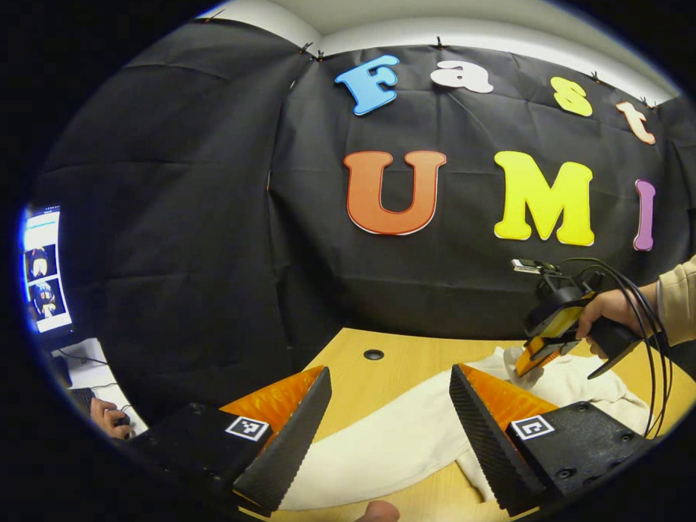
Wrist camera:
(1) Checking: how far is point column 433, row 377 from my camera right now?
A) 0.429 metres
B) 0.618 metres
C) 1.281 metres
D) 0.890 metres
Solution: A)
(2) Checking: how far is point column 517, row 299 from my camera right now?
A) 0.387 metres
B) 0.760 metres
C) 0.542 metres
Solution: C)
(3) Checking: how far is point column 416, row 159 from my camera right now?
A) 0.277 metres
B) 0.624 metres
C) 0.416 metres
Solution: B)
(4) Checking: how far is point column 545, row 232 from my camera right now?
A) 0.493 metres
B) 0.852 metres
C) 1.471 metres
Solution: A)
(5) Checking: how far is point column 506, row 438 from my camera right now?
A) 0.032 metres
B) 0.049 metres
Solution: B)
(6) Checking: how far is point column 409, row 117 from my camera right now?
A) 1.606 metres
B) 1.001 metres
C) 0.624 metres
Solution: C)
